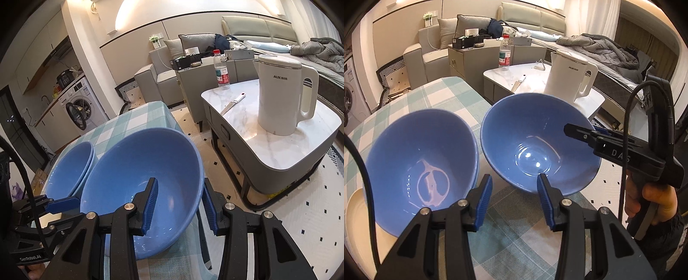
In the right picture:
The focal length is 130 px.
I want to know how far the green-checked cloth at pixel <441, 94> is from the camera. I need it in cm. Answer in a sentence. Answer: Measured from the camera, the green-checked cloth at pixel <441, 94> is 34 cm away.
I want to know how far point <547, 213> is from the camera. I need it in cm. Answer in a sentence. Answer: Measured from the camera, point <547, 213> is 8 cm away.
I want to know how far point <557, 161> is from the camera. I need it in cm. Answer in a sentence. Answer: Measured from the camera, point <557, 161> is 21 cm away.
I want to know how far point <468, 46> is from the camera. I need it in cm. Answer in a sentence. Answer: Measured from the camera, point <468, 46> is 61 cm away.
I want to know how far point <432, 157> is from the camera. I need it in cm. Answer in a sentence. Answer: Measured from the camera, point <432, 157> is 18 cm away.
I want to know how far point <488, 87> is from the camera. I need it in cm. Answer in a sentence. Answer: Measured from the camera, point <488, 87> is 67 cm away.
